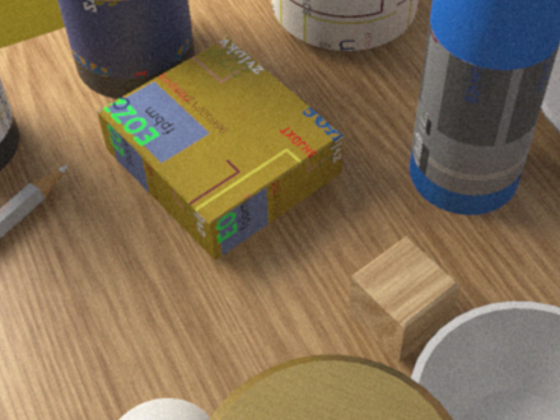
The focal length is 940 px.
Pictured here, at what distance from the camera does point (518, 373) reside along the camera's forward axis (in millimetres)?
363

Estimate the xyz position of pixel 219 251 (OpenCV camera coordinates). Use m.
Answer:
(-0.026, 0.018, 0.404)

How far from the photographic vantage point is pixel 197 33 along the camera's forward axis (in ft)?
1.614

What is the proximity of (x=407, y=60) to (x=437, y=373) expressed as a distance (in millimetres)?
188

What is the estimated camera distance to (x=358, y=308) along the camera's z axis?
14.89 inches

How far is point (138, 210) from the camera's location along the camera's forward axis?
42.4 centimetres

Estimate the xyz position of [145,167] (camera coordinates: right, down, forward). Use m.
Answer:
(-0.058, -0.019, 0.412)

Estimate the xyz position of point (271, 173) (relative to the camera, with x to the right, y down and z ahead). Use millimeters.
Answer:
(-3, -15, 399)

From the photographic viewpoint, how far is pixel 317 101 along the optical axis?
0.462 m

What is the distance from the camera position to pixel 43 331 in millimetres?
389

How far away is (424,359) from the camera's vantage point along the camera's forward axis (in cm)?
33.8

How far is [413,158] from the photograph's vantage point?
0.422 meters

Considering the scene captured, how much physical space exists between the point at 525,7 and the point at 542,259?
0.408ft

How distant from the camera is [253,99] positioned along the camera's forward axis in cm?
42.5
